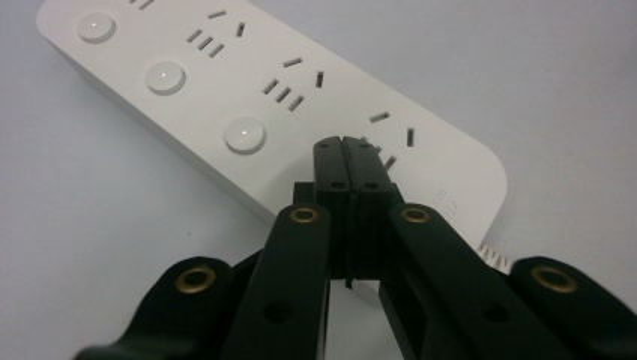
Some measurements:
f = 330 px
The camera is separated from point (250, 246) by 5 in.
The vector from point (33, 333) to point (164, 47) has a length of 5 in.
Of the two, point (573, 105) and point (164, 47), the one nearest the camera is point (164, 47).
distance from point (499, 17) to point (250, 246) is roughly 7 in
